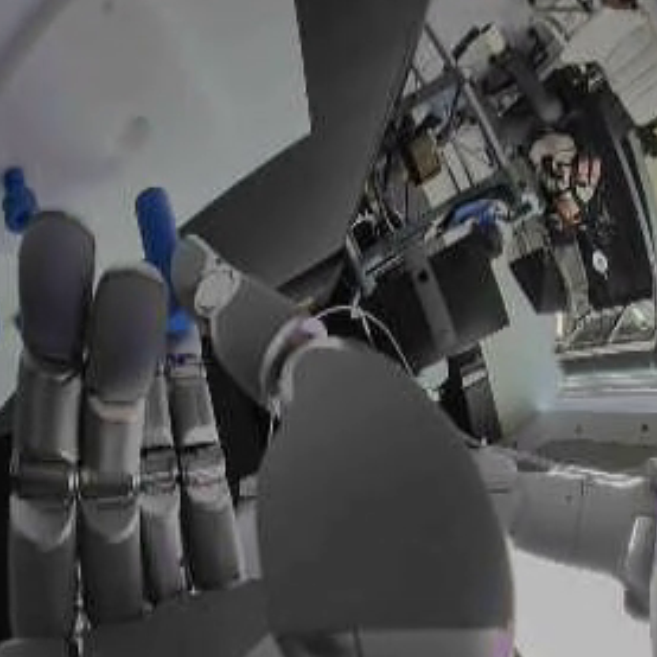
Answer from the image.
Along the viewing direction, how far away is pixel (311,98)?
around 179 millimeters

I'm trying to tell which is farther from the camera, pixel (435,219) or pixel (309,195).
pixel (435,219)

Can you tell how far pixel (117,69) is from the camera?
around 84 millimeters

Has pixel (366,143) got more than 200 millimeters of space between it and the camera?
yes

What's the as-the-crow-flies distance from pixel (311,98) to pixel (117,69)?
around 118 millimeters

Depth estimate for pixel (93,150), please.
around 103 millimeters

